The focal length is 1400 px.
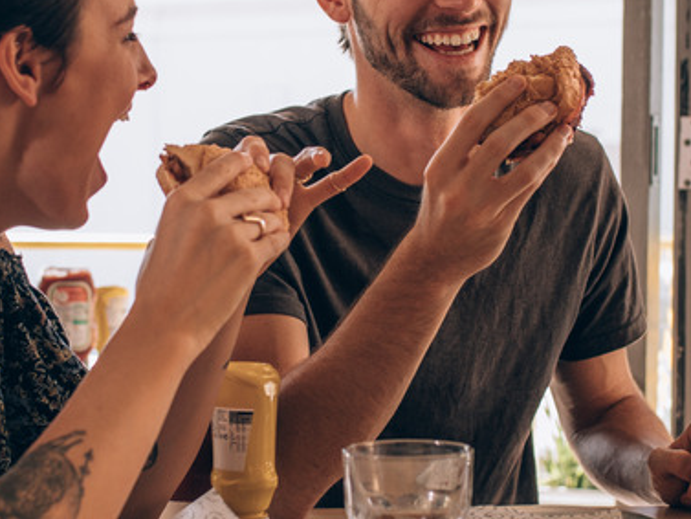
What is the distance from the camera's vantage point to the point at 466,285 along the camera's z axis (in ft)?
7.10

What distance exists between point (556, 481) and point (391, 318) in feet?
10.9

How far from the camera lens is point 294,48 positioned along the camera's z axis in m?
6.78

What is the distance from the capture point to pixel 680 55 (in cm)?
277

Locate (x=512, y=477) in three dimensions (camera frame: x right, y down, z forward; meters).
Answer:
(0.27, 0.35, 2.27)

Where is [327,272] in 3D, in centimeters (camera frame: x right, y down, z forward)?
(-3, 2, 217)

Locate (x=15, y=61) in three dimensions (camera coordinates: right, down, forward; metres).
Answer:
(-0.30, -0.18, 1.30)

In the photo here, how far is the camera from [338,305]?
2.16 meters

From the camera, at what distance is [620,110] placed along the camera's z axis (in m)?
2.91

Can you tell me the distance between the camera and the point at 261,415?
1.59 m

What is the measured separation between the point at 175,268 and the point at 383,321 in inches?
22.8

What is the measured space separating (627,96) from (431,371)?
1012 millimetres

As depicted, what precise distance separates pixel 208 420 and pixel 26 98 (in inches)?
18.5

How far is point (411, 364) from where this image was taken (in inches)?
69.3

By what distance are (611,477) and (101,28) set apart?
1.06 metres

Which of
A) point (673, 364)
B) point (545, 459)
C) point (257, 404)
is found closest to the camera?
point (257, 404)

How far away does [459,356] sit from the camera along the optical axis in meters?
2.13

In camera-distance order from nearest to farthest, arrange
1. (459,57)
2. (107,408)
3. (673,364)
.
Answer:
(107,408), (459,57), (673,364)

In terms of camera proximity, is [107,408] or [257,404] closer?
[107,408]

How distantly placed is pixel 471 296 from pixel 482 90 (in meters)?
0.51

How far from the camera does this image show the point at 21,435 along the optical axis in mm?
1498

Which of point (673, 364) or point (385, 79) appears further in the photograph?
point (673, 364)
